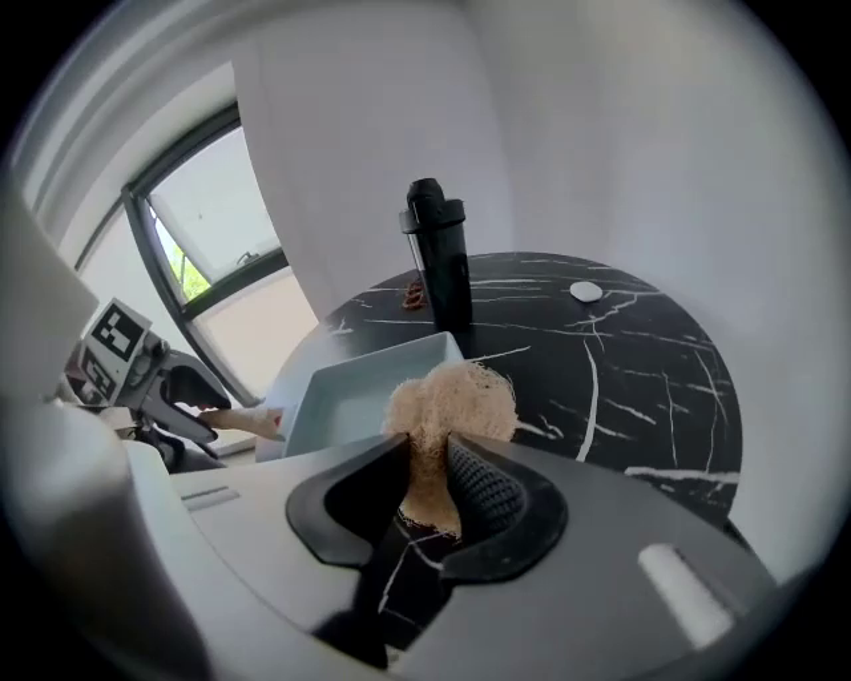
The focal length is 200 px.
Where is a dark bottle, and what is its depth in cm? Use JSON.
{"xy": [432, 221], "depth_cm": 21.6}
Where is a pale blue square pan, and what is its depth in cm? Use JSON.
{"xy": [347, 395], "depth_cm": 25.4}
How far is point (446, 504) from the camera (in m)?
0.098
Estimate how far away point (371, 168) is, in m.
0.621
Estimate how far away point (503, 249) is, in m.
0.996
